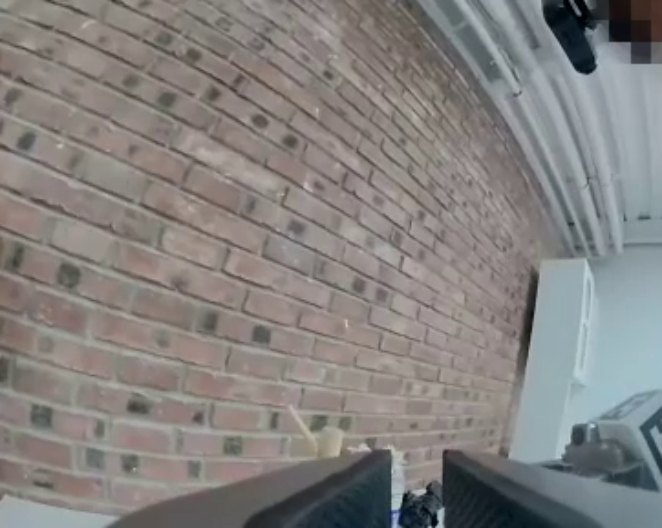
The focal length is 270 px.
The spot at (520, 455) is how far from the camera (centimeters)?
In camera coordinates, the spot at (520, 455) has a depth of 91.5 centimeters.
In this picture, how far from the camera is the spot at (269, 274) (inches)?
Measured from the camera, the spot at (269, 274) is 23.6 inches away.
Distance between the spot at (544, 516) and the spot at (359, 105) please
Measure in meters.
Measured in 3D, the distance from the spot at (544, 516) to the spot at (359, 105) is 0.892 meters.
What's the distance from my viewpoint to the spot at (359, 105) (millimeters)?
From the lens, the spot at (359, 105) is about 765 millimeters away.
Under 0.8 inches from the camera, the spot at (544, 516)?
No
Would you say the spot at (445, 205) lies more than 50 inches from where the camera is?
No
